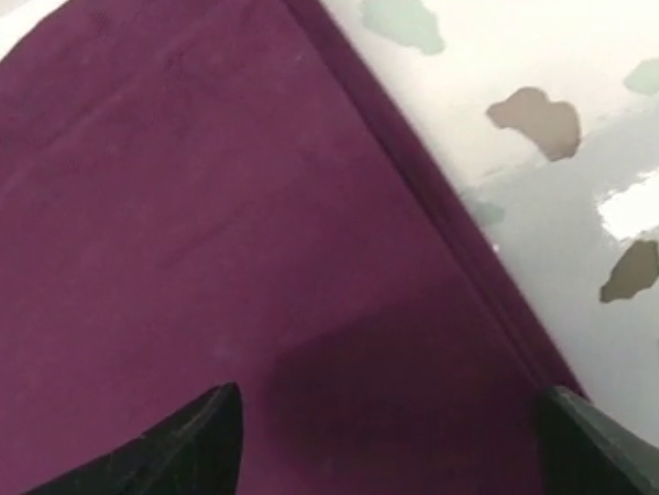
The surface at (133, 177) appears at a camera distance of 170 mm.
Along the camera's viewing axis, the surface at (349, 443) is 158 mm out.
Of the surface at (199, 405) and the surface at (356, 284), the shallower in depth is the surface at (199, 405).
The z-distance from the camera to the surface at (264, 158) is 162 mm.
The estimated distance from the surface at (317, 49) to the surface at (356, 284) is 50 mm.
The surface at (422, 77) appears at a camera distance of 155 mm.
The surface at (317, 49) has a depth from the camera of 159 mm.
